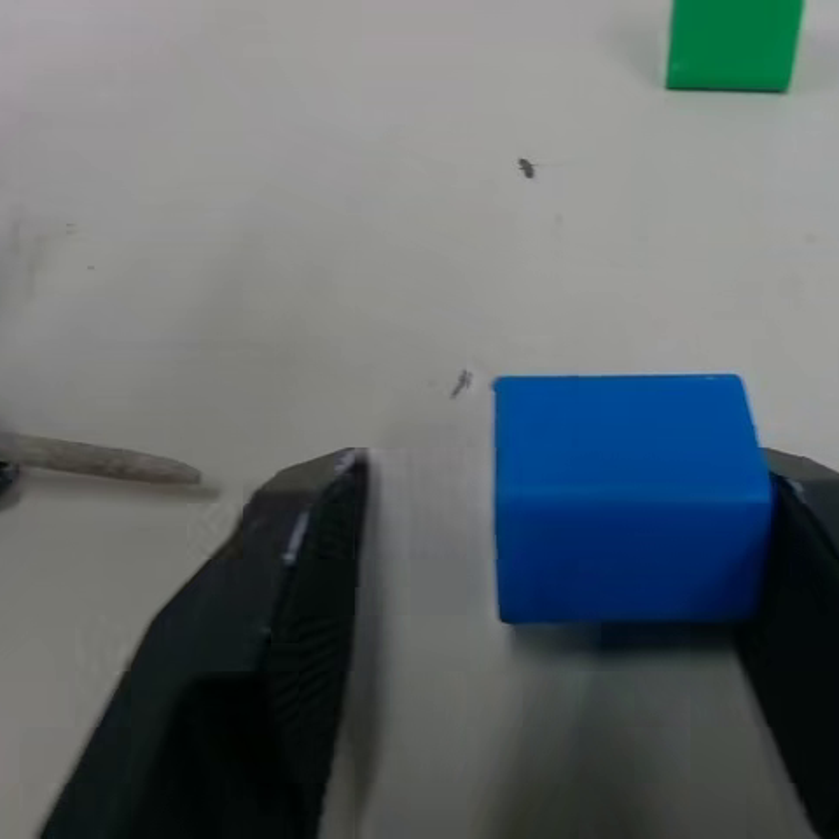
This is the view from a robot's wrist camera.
Question: How wide is the dark blue block, so I know how far to open the claw? Measure in millimeters. Format: JSON
Answer: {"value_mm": 30}

